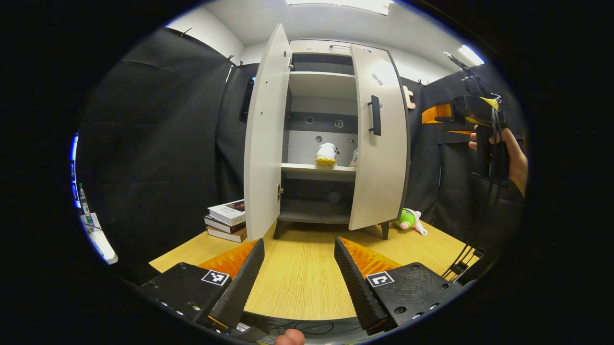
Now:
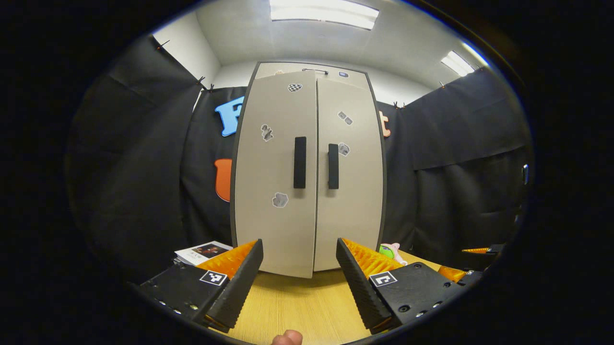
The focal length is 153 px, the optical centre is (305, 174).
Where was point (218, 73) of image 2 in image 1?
[243, 52]
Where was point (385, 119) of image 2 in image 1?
[410, 93]
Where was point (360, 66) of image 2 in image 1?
[382, 45]
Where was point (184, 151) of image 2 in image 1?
[219, 119]
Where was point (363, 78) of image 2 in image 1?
[386, 55]
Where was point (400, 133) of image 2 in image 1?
[425, 108]
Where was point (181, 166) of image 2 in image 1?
[216, 132]
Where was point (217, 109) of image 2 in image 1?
[249, 81]
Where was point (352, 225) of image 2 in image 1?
[378, 175]
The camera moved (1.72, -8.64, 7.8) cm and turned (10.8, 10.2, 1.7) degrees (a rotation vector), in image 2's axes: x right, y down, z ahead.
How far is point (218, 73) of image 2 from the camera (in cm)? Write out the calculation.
Same point in image 1: (243, 52)
Lens distortion: too large to triangulate
Depth by eye ≈ 133.2 cm
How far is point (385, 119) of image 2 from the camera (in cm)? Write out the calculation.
Same point in image 1: (410, 93)
Lens distortion: too large to triangulate
Depth by eye ≈ 106.1 cm
